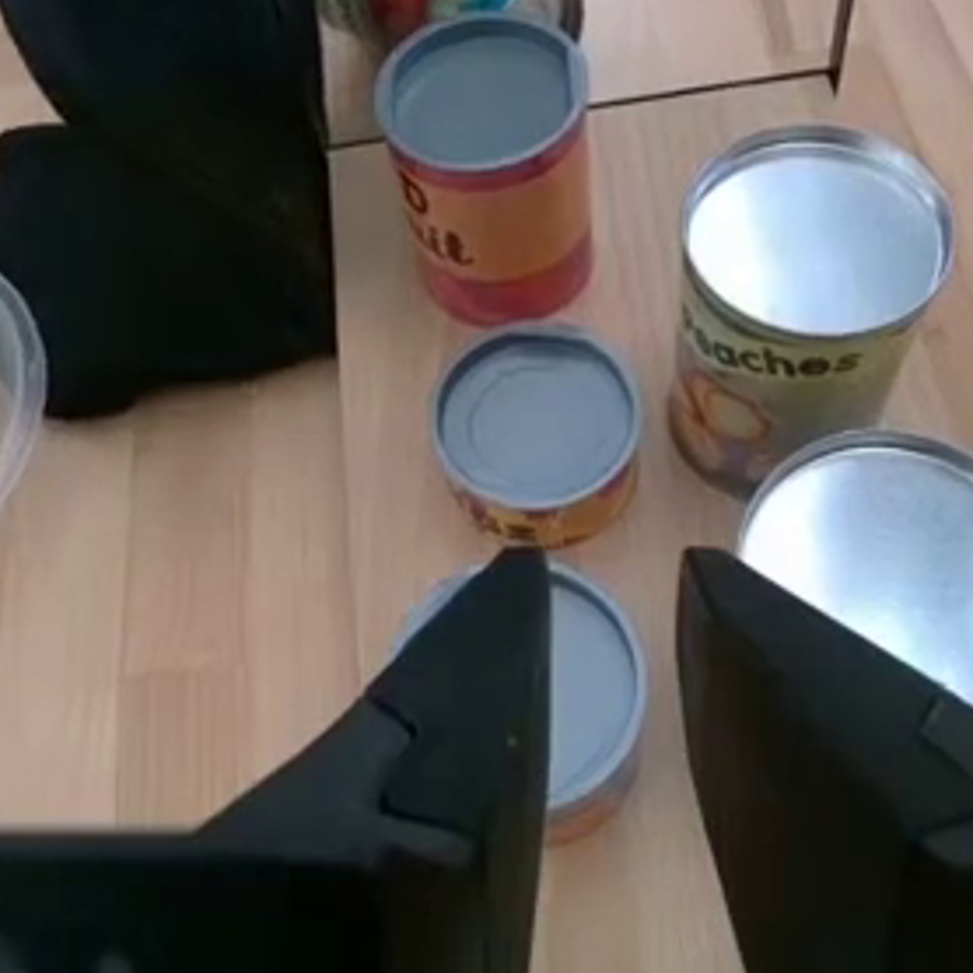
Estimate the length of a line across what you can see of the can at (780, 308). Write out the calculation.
Physical size ~ 5.7 cm
Edge pixels: (680, 301), (914, 319)
Apparent size = sqrt((914 - 680)**2 + (319 - 301)**2) = 235 px
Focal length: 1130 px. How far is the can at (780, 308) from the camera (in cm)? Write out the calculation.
Distance from the camera = focal length * physical size / apparent size = 1130 * 5.7 / 235 = 27.4 cm
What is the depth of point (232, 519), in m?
0.424
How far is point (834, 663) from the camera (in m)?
0.079
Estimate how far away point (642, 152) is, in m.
0.436
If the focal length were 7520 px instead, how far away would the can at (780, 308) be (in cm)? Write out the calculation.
Distance from the camera = focal length * physical size / apparent size = 7520 * 5.7 / 235 = 182.4 cm
